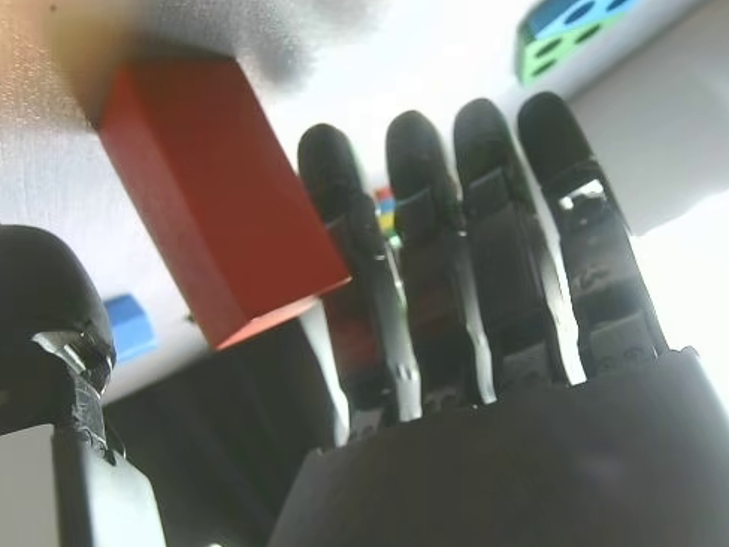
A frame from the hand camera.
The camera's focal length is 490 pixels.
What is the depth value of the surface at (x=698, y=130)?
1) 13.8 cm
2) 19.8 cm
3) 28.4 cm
3) 28.4 cm
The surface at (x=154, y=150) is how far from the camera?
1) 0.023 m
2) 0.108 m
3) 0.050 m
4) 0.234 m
2) 0.108 m
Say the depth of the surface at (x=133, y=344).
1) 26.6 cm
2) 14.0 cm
1) 26.6 cm
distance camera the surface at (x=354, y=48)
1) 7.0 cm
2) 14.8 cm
2) 14.8 cm
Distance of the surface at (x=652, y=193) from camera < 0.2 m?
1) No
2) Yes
1) No
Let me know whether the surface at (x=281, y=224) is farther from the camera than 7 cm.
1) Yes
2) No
1) Yes
